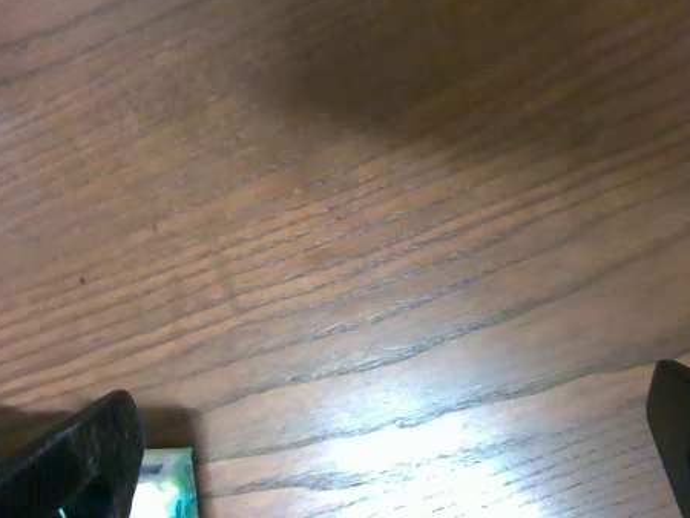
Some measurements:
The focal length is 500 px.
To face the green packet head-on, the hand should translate 7.7 cm left and 8.2 cm down.
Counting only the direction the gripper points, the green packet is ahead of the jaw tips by 5.4 cm.
